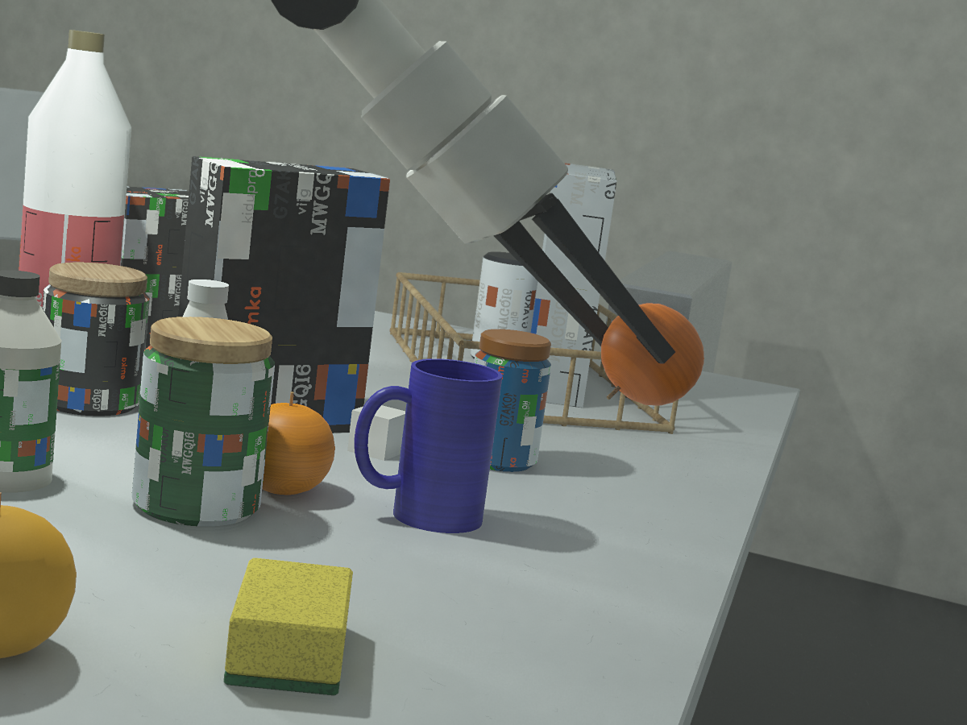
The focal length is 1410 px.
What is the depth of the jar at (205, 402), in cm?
98.3
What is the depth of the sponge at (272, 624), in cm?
71.1
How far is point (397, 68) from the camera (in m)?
0.808
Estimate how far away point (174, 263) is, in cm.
140.0
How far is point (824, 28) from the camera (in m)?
2.996
